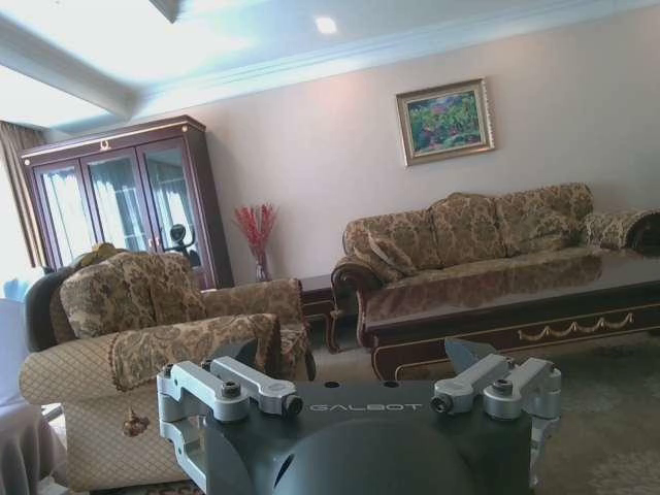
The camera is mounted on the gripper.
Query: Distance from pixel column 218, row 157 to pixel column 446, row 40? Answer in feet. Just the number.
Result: 7.5
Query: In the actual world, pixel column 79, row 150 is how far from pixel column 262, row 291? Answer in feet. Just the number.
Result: 7.5
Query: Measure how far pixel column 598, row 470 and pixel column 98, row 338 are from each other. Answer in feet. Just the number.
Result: 6.0
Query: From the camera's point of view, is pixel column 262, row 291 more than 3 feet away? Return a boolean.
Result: true
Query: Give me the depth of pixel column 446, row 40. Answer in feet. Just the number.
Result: 11.5
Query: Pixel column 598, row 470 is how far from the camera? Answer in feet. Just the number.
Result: 4.3
